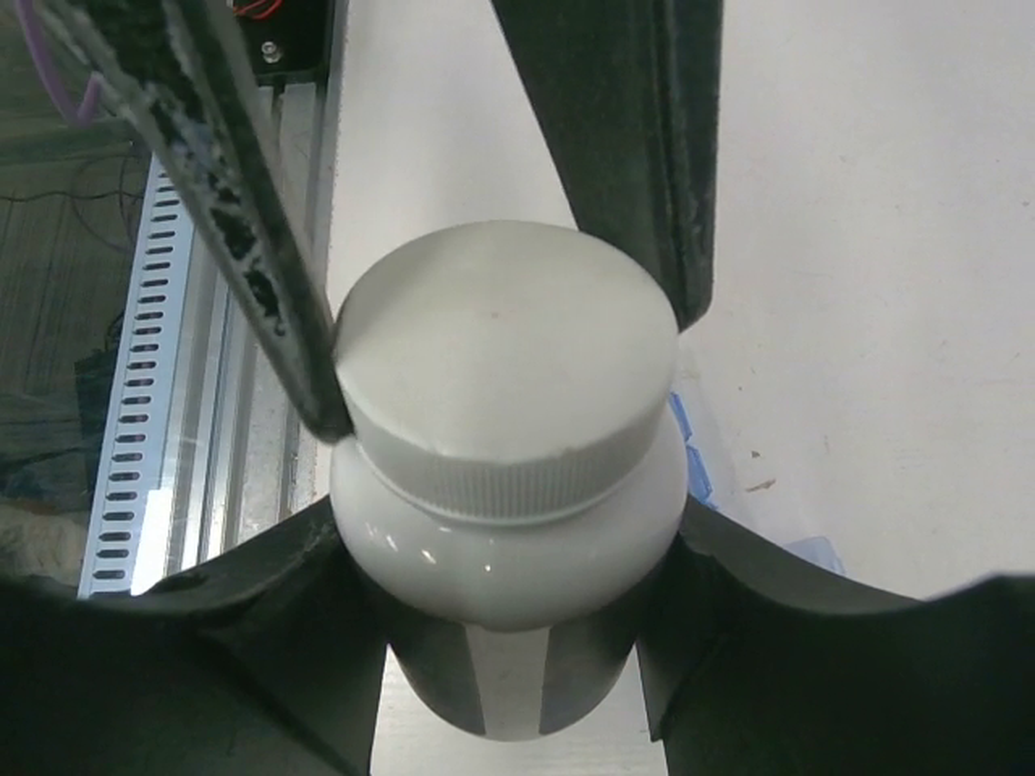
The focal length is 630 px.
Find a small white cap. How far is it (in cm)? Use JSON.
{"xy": [505, 356], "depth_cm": 7.4}
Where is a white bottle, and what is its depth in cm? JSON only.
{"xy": [508, 480], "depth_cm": 7.0}
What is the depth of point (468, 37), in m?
0.412
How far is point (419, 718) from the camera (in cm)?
29.8
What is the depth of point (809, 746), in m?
0.062
